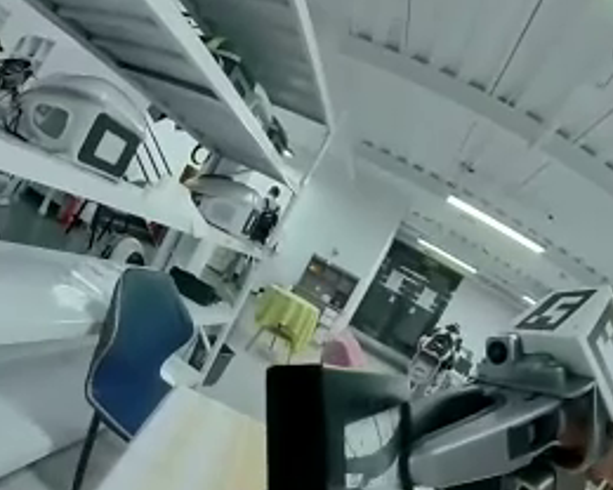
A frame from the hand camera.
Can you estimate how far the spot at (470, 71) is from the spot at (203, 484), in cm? 266.0 cm
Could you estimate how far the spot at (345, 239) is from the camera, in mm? The depth is 4234 mm.
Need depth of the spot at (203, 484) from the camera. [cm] I'd say 37.4 cm.
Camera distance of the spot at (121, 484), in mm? It's roughly 306 mm from the lens.
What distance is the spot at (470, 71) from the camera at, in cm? Its depth is about 222.6 cm.
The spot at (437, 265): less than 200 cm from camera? Nope.
